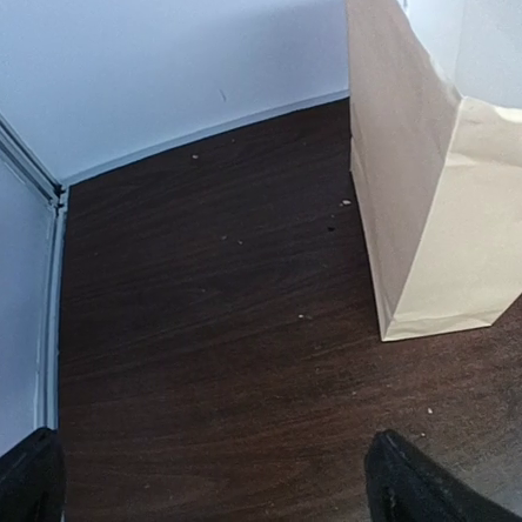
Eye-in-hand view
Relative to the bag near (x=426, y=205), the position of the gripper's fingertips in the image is lower.
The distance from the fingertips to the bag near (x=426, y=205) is 147mm.
